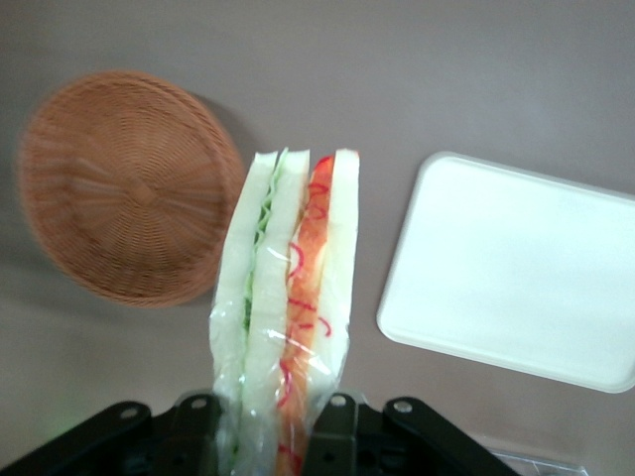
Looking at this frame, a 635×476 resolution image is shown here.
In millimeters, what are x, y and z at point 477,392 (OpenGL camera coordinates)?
(235, -223, -572)

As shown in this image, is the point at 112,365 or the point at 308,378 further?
the point at 112,365

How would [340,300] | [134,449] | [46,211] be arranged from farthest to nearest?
[46,211]
[340,300]
[134,449]

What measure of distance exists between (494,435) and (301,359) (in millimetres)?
606

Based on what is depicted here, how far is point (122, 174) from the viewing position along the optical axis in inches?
20.37

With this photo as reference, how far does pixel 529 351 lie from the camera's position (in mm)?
548

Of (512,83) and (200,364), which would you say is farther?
(200,364)

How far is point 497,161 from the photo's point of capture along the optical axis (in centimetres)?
49.2

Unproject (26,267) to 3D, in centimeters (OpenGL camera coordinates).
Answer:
(-44.0, -3.6, -57.2)

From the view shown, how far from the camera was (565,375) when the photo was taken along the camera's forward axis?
55.4cm

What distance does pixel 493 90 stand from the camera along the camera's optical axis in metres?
0.47

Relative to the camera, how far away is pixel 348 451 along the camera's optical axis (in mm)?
86

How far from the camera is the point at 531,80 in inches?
18.37

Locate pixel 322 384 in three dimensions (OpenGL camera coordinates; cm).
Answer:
(0.1, -4.2, -11.4)

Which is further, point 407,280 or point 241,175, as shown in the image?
point 407,280

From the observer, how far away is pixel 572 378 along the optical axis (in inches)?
21.82

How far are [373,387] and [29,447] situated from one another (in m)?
0.59

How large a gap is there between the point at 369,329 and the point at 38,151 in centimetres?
49.8

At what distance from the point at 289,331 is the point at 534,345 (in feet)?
1.79

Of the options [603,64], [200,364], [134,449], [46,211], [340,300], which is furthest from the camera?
[200,364]

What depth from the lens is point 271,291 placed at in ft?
0.40

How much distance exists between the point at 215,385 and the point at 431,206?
0.44m

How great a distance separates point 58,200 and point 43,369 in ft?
0.96
